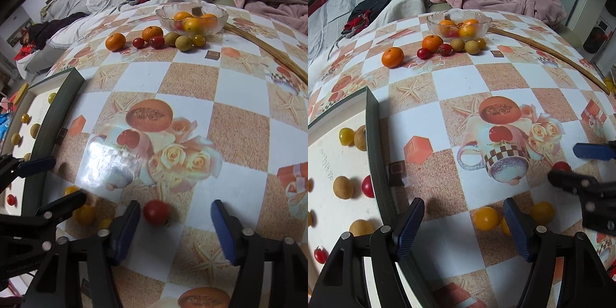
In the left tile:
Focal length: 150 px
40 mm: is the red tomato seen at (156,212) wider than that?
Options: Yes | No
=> No
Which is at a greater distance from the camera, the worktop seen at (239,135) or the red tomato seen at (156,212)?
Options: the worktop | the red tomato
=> the worktop
